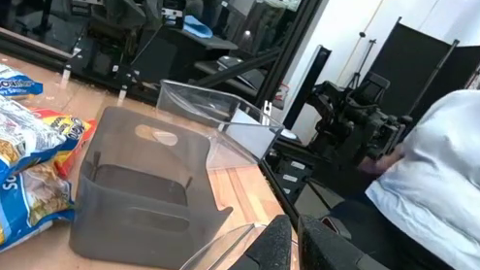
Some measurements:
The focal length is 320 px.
Where's the packet seen at <0, 215> relative to the claw, left or right? -> left
Given the gripper's current pointing direction, how far ahead of the fingertips is the packet seen at <0, 215>? Give it in metres. -> 0.100
